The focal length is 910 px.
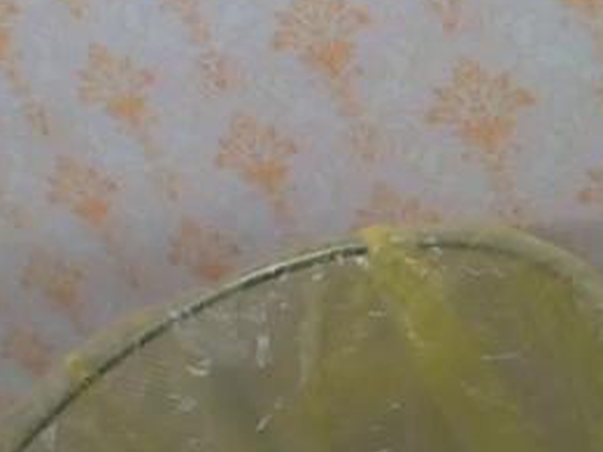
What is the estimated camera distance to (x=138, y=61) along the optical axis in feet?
1.839

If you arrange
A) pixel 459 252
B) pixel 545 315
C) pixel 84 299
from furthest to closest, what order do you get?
pixel 84 299
pixel 459 252
pixel 545 315

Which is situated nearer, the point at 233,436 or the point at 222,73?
the point at 233,436

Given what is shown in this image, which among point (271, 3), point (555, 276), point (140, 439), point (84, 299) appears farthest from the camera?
point (84, 299)

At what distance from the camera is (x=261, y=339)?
16.70 inches

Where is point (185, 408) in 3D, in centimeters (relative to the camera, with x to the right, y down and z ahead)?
(-5.3, 8.4, 41.7)

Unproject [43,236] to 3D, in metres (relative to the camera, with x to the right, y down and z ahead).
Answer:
(-0.184, 0.009, 0.674)

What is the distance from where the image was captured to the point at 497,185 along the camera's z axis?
51.1 cm

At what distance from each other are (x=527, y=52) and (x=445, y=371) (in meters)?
0.172

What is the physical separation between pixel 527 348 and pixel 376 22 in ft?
0.659

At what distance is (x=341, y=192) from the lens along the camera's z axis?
55.5 centimetres

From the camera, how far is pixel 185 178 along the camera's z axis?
0.595m

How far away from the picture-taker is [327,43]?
1.659 ft

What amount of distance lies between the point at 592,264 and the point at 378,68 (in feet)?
0.539

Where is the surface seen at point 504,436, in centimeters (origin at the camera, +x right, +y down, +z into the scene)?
(9.3, 9.6, 40.3)

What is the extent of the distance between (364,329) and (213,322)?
0.228 ft

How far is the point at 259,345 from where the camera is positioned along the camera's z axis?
42.4 centimetres

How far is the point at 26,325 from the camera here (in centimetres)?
73.8

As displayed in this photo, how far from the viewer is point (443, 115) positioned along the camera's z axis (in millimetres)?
502

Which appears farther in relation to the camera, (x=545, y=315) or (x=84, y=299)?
(x=84, y=299)

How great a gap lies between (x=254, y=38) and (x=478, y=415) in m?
0.245

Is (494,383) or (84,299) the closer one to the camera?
(494,383)

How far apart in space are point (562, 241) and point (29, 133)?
351 millimetres
